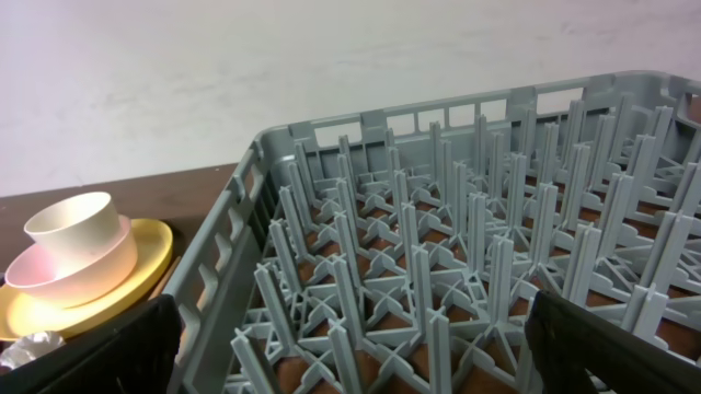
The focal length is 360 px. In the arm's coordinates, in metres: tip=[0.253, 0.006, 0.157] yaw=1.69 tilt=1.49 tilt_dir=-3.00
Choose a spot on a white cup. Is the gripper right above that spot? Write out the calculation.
White cup: pixel (73, 228)
Going straight down, the gripper lands: below the picture
Offset right in the picture ≈ -0.280 m
Offset up in the picture ≈ 0.209 m
Picture right, in the arm's axes = (cos(yaw), sin(yaw)) = (cos(1.69), sin(1.69)) = (-0.119, 0.993)
Picture up, in the arm's axes = (-sin(yaw), cos(yaw)) = (-0.993, -0.119)
Move = offset right × picture right + offset up × picture up = -0.280 × (-0.119, 0.993) + 0.209 × (-0.993, -0.119) = (-0.174, -0.303) m
New position = tip + move = (0.253, 0.006) + (-0.174, -0.303) = (0.079, -0.297) m
Distance to move = √((-0.174)² + (-0.303)²) = 0.349 m
Lined up (within 0.02 m)? 0.349 ≥ 0.02, so no
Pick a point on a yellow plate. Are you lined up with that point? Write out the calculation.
Yellow plate: pixel (30, 316)
Going straight down, the gripper lands: below the picture
Offset right in the picture ≈ -0.363 m
Offset up in the picture ≈ 0.185 m
Picture right, in the arm's axes = (cos(yaw), sin(yaw)) = (cos(1.69), sin(1.69)) = (-0.119, 0.993)
Picture up, in the arm's axes = (-sin(yaw), cos(yaw)) = (-0.993, -0.119)
Move = offset right × picture right + offset up × picture up = -0.363 × (-0.119, 0.993) + 0.185 × (-0.993, -0.119) = (-0.141, -0.382) m
New position = tip + move = (0.253, 0.006) + (-0.141, -0.382) = (0.112, -0.376) m
Distance to move = √((-0.141)² + (-0.382)²) = 0.407 m
Lined up (within 0.02 m)? 0.407 ≥ 0.02, so no
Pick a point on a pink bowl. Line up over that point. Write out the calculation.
Pink bowl: pixel (64, 290)
Going straight down, the gripper lands: below the picture
Offset right in the picture ≈ -0.306 m
Offset up in the picture ≈ 0.185 m
Picture right, in the arm's axes = (cos(yaw), sin(yaw)) = (cos(1.69), sin(1.69)) = (-0.119, 0.993)
Picture up, in the arm's axes = (-sin(yaw), cos(yaw)) = (-0.993, -0.119)
Move = offset right × picture right + offset up × picture up = -0.306 × (-0.119, 0.993) + 0.185 × (-0.993, -0.119) = (-0.147, -0.326) m
New position = tip + move = (0.253, 0.006) + (-0.147, -0.326) = (0.106, -0.320) m
Distance to move = √((-0.147)² + (-0.326)²) = 0.358 m
Lined up already (within 0.02 m)? 0.358 ≥ 0.02, so no
